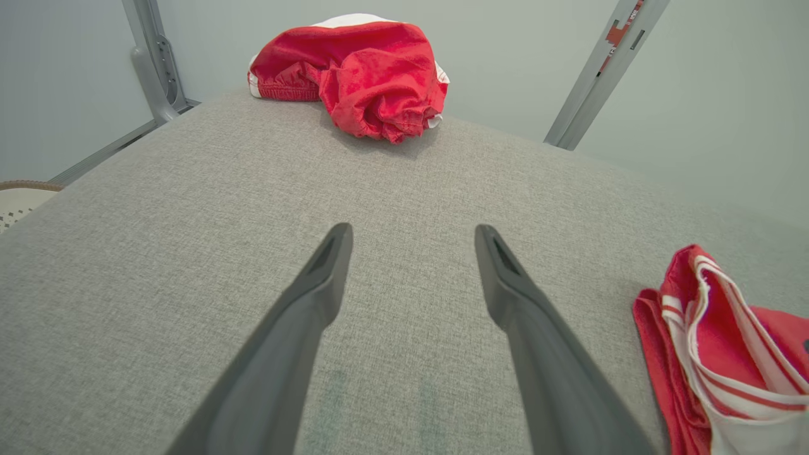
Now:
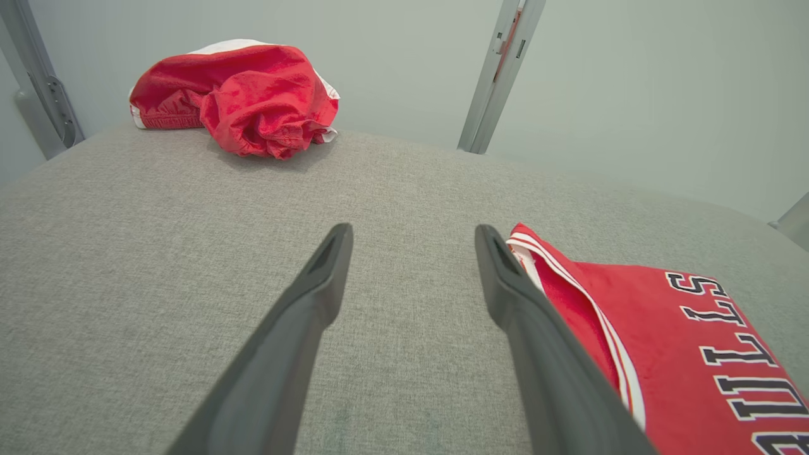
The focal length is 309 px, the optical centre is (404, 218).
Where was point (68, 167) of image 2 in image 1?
[194, 130]
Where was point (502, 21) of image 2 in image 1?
[622, 7]
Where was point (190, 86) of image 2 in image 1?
[309, 59]
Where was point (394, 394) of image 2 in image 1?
[525, 414]
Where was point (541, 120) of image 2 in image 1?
[646, 121]
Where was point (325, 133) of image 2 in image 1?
[431, 118]
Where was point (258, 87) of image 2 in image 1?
[378, 66]
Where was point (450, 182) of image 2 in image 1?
[562, 186]
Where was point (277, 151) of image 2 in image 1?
[393, 136]
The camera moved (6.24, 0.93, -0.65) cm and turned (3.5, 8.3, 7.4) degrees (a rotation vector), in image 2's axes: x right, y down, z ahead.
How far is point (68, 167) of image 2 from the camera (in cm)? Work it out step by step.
In image 1: (194, 130)
Lens distortion: too large to triangulate
Estimated depth: about 27.8 cm
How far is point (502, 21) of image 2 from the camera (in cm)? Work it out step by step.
In image 1: (622, 7)
Lens distortion: too large to triangulate
Estimated depth: about 60.2 cm
